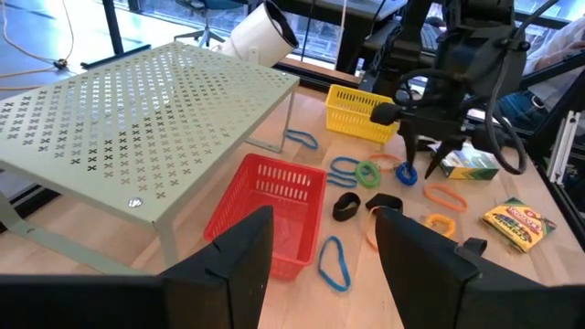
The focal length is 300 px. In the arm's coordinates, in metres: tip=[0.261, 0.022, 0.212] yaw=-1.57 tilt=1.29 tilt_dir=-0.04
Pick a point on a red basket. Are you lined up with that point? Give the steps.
Red basket: at (275, 183)
Where the gripper would land if lowered vertically: (289, 327)
Offset right in the picture ~ -0.011 m
Offset up in the picture ~ 0.249 m
Picture right, in the arm's axes = (cos(yaw), sin(yaw)) = (cos(-1.57), sin(-1.57)) = (0.001, -1.000)
Picture up, in the arm's axes = (-sin(yaw), cos(yaw)) = (1.000, 0.001)
Move = offset right * picture right + offset up * picture up = -0.011 * (0.001, -1.000) + 0.249 * (1.000, 0.001) = (0.249, 0.011) m
New position = tip + move = (0.261, 0.022) + (0.249, 0.011) = (0.510, 0.033) m
Distance to move = sqrt(0.249**2 + 0.011**2) = 0.249 m
Lined up (within 0.02 m)? 0.249 >= 0.02, so no
